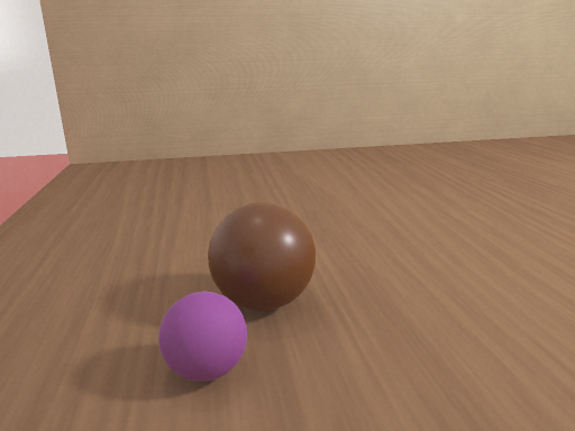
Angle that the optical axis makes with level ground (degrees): 20 deg
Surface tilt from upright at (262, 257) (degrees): 24 deg
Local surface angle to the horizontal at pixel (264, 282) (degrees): 89 deg
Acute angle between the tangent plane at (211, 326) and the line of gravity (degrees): 42 deg
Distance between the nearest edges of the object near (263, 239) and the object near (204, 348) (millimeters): 18 mm
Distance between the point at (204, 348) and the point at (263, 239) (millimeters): 71 mm
